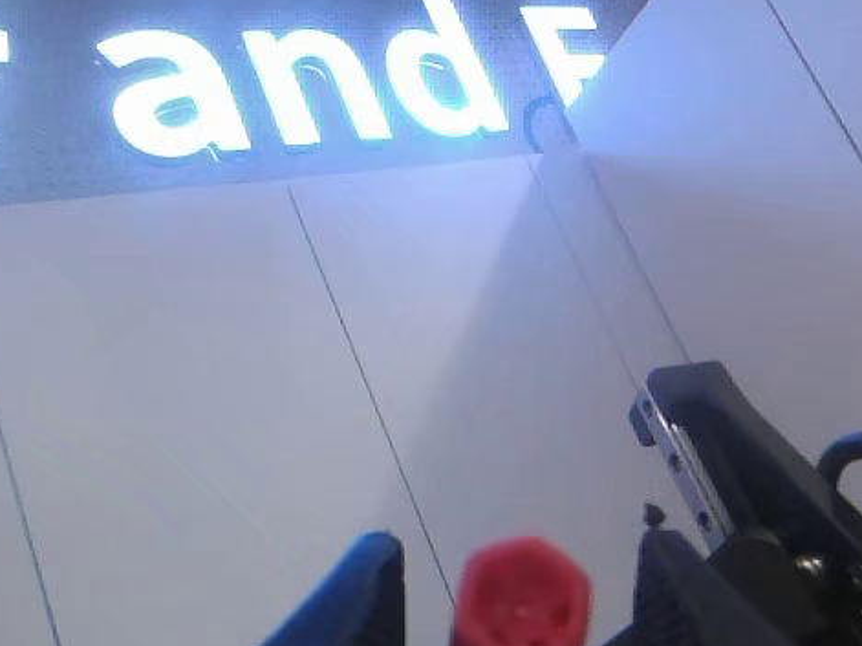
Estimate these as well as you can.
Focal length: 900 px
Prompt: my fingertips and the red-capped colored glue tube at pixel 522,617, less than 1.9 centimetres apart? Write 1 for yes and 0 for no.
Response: 0

